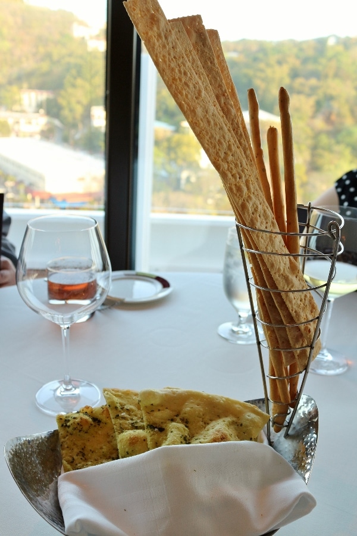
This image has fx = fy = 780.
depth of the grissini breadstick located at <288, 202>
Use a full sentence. The camera's distance to the grissini breadstick located at <288, 202> comes out to 66.6 cm.
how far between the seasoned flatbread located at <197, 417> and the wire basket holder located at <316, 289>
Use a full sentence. The segment joining the seasoned flatbread located at <197, 417> and the wire basket holder located at <316, 289> has a length of 14.9 cm.
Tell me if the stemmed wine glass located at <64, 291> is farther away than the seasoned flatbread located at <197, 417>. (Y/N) Y
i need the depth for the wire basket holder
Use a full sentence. The wire basket holder appears at a camera distance of 66.5 cm.
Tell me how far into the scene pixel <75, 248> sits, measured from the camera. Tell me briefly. Looking through the camera, pixel <75, 248> is about 76.4 cm away.
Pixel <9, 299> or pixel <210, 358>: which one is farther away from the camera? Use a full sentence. In this photo, of pixel <9, 299> and pixel <210, 358>, the more distant one is pixel <9, 299>.
